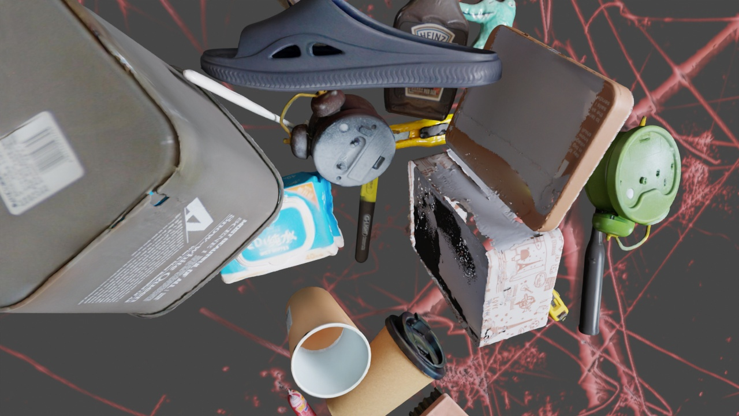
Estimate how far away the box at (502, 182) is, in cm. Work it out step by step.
Opposite edges: (587, 66), (475, 345)
Physical size ≈ 28.8 cm
Size in the image = √((587 − 475)² + (345 − 66)²) = 301 px
Focal length ≈ 530 px
Depth = focal length × physical size ÷ size in the image = 530 × 28.8 ÷ 301 = 50.7 cm
